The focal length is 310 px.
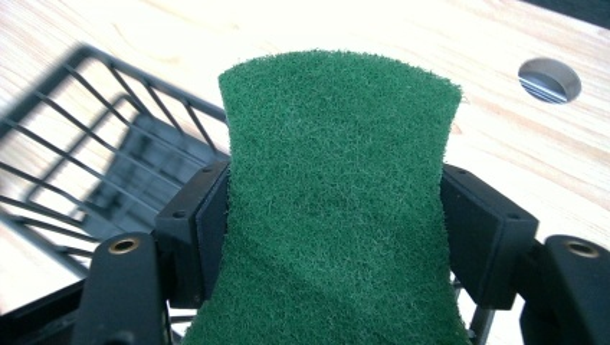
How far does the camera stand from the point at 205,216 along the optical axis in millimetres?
71

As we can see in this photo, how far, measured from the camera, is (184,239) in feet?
0.219

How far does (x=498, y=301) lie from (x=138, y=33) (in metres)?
0.362

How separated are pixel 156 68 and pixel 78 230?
0.159 metres

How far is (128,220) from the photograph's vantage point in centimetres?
20.8

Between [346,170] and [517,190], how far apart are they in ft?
0.686

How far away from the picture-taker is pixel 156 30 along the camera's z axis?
1.026ft

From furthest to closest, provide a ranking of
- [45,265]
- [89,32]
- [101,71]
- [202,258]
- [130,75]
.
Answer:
[89,32] → [101,71] → [45,265] → [130,75] → [202,258]

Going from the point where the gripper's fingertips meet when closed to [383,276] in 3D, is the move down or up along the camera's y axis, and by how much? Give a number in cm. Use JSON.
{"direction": "down", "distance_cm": 1.9}

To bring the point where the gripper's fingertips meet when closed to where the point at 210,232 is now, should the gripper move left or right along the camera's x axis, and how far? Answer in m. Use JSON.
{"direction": "left", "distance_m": 0.031}

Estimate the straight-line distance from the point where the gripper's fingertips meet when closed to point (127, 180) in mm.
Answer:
162

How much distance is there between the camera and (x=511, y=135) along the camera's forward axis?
0.248m

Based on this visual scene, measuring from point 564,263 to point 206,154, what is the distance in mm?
197

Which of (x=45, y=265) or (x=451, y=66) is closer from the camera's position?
(x=45, y=265)

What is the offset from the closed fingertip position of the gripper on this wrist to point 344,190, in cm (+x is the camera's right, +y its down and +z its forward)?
(0.1, -0.2, -3.2)

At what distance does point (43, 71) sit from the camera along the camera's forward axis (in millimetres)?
298

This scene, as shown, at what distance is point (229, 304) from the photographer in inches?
2.99

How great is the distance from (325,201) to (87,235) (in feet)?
0.694

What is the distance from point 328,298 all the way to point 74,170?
0.266 metres

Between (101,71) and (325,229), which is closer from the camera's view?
(325,229)

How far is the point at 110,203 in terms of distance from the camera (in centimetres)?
21.2

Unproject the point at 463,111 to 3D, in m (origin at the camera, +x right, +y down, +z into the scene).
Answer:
(0.133, -0.051, 0.259)

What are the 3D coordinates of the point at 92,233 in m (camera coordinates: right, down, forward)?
(-0.146, 0.042, 0.215)

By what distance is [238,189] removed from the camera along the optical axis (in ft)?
0.275

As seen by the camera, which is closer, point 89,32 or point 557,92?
point 557,92

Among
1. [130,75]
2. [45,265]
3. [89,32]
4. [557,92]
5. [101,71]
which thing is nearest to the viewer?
[130,75]

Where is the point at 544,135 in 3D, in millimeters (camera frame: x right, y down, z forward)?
(191, -29, 247)
